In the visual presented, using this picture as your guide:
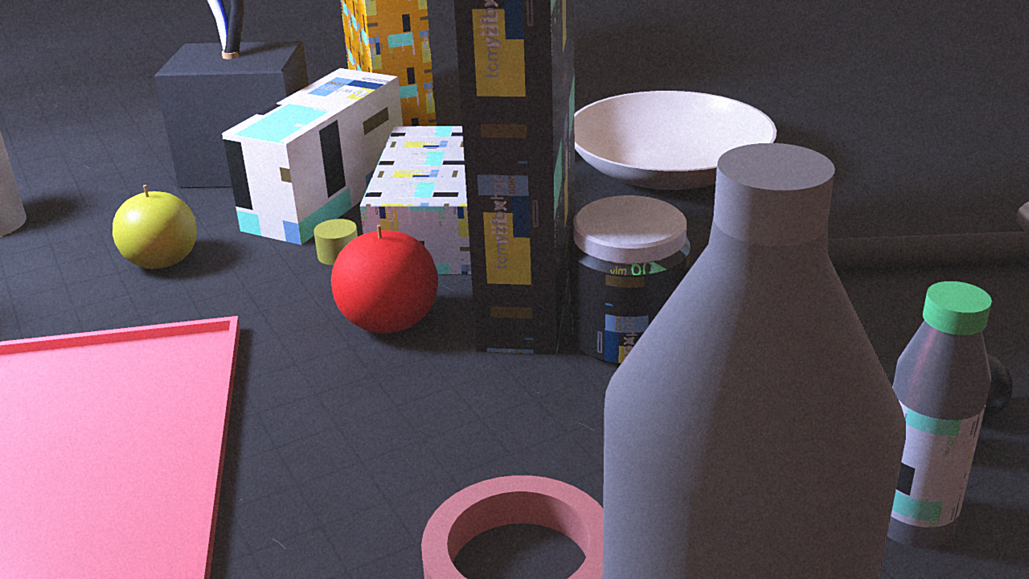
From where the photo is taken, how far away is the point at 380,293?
747 mm

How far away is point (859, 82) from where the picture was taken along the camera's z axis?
3.949 feet

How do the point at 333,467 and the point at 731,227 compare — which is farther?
the point at 333,467

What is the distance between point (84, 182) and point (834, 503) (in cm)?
92.2

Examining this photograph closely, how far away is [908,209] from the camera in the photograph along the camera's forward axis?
0.93m

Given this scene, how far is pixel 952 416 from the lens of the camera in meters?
0.54

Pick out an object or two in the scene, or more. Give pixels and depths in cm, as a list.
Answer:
- box (311, 153): 90.0 cm
- bowl (666, 136): 106.9 cm

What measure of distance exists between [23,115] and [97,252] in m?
0.39

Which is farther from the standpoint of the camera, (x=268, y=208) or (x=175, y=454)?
(x=268, y=208)

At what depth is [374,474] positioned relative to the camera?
65.4cm

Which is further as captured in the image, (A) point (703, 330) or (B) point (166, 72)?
(B) point (166, 72)

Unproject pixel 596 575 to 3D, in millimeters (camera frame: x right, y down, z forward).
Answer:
(42, 145, 545)

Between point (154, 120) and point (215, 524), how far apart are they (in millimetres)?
684

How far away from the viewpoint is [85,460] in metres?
0.67

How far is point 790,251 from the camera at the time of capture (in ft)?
0.91

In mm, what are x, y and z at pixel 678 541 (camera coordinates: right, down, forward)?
(46, 71, 300)

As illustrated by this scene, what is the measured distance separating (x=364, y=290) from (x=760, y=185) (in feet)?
1.66

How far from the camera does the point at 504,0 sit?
63.3cm
